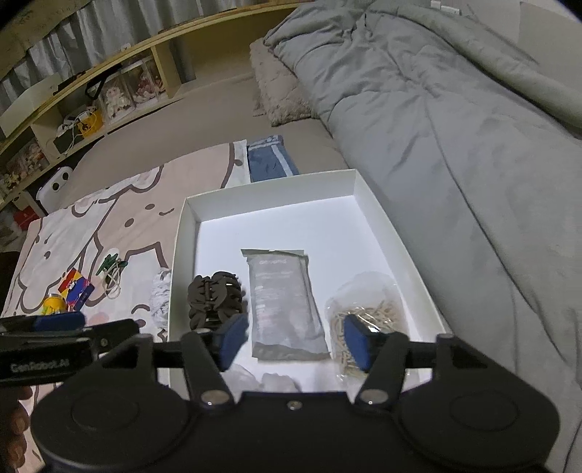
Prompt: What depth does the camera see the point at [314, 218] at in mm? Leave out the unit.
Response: 409

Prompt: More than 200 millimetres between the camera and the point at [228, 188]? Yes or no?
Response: yes

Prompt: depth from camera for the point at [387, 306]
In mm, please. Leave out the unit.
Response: 274

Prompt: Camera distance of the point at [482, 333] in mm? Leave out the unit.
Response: 219

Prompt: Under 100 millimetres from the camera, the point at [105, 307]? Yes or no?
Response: no

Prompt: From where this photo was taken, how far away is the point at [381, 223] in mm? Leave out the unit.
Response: 353

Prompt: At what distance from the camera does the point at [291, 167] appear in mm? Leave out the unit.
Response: 486

